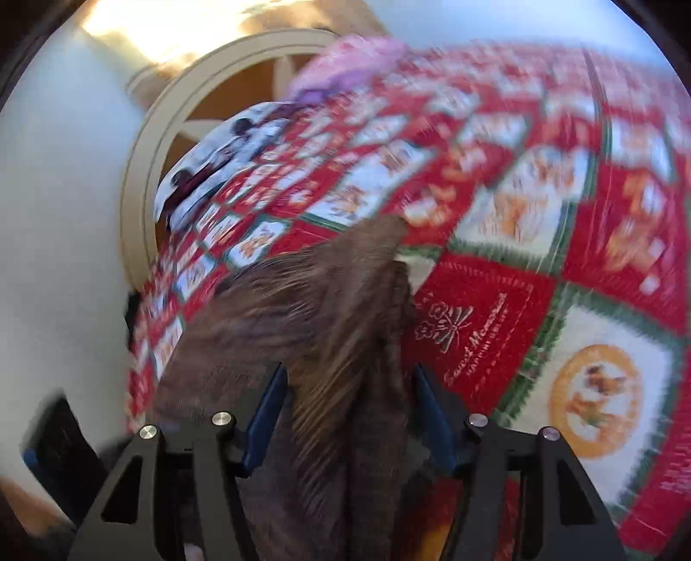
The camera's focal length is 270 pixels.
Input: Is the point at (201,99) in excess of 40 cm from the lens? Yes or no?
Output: Yes.
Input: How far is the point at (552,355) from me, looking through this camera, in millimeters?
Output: 95 mm.
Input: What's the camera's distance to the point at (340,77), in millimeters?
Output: 745 mm.
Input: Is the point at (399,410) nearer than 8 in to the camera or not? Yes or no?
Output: Yes.
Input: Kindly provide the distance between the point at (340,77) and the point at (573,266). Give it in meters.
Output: 1.043 m.
